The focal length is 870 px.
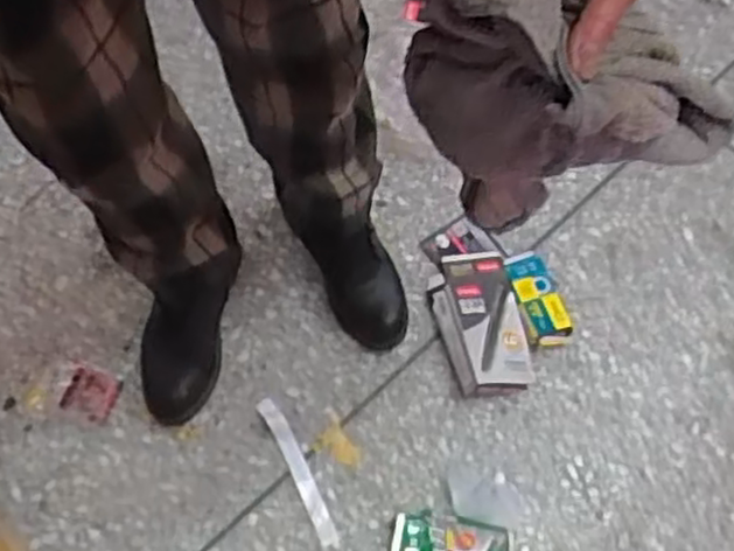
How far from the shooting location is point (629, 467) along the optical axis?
1096 millimetres

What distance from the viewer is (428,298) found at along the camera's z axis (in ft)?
3.796

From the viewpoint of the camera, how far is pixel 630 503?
1.079m

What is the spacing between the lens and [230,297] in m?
1.140

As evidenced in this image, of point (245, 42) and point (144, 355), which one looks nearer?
point (245, 42)

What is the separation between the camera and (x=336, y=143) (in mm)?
932

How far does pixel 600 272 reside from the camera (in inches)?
47.02

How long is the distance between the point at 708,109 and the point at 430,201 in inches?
28.36

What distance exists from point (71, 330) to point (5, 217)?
0.190 metres

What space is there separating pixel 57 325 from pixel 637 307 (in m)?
0.761

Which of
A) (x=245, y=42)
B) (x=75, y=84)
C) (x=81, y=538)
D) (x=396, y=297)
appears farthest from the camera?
(x=396, y=297)

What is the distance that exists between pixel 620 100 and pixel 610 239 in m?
0.786

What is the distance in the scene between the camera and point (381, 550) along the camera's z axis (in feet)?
3.378

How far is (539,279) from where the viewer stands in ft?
3.801

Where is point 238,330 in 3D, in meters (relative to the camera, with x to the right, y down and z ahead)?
(-0.166, 0.071, 1.124)

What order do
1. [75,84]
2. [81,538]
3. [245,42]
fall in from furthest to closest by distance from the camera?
1. [81,538]
2. [245,42]
3. [75,84]

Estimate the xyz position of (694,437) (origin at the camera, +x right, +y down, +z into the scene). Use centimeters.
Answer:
(41.2, 20.3, 111.3)

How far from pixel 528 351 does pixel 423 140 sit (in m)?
0.340

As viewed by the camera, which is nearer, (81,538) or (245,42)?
(245,42)

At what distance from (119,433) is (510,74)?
29.84 inches

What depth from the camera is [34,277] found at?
114.0cm

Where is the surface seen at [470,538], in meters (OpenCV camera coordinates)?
(0.120, 0.304, 1.021)
